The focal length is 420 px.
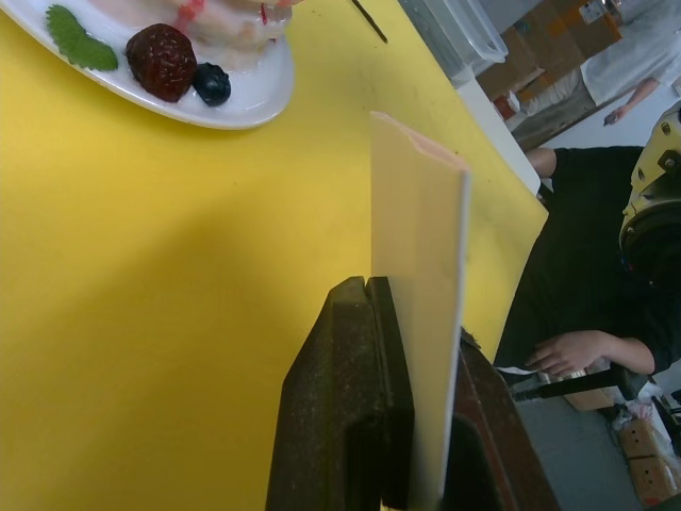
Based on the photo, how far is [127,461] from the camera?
0.294 ft

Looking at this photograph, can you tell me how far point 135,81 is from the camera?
0.370ft

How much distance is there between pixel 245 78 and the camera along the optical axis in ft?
0.486

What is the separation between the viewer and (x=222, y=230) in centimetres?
13.1

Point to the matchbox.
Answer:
(419, 320)

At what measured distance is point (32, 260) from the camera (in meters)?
0.091

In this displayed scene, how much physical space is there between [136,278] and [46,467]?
0.146ft

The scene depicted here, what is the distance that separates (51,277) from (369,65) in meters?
0.245

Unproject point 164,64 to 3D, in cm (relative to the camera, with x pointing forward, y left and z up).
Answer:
(11.3, 4.9, 5.3)

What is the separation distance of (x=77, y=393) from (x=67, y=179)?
0.054m

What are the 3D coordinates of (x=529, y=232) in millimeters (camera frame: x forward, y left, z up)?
(381, -171, 25)

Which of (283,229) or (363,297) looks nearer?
(363,297)

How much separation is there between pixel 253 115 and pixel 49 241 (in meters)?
0.077

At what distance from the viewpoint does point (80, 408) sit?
8.7cm

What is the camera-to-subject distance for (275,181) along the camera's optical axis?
0.160m

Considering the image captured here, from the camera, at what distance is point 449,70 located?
43.3cm

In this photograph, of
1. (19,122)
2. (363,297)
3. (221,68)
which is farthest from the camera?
(221,68)

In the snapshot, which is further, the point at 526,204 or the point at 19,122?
the point at 526,204
